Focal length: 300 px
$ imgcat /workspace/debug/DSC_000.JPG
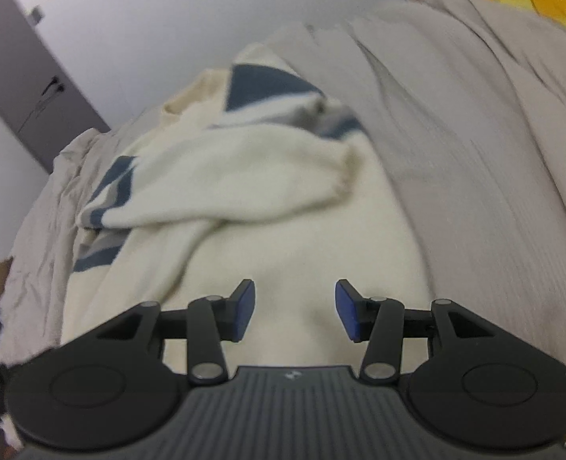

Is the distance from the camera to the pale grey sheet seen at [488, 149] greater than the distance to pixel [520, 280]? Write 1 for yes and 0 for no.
1
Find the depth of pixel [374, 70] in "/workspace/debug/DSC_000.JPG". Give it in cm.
Approximately 34.9 cm
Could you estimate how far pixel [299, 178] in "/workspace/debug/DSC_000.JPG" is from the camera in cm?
Approximately 24.4 cm
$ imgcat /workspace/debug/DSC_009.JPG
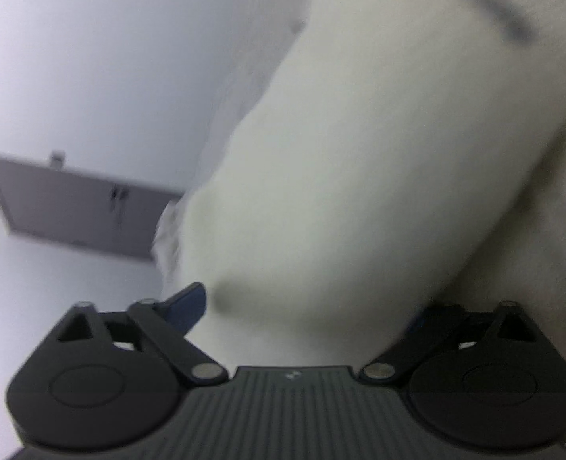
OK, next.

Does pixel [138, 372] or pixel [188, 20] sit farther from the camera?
Pixel [188, 20]
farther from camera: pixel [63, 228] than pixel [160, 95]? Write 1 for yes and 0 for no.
1
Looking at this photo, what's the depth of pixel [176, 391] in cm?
Approximately 5.2 cm
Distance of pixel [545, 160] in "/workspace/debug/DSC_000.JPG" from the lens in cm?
Approximately 18.2 cm
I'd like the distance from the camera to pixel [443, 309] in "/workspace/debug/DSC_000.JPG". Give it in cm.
Approximately 8.2 cm
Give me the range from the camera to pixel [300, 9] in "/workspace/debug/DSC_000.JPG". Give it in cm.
Approximately 83.1 cm
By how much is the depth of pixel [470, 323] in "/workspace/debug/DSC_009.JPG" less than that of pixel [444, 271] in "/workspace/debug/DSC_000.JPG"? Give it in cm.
10.3 cm
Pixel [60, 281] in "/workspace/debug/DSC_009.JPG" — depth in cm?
Approximately 187.8 cm
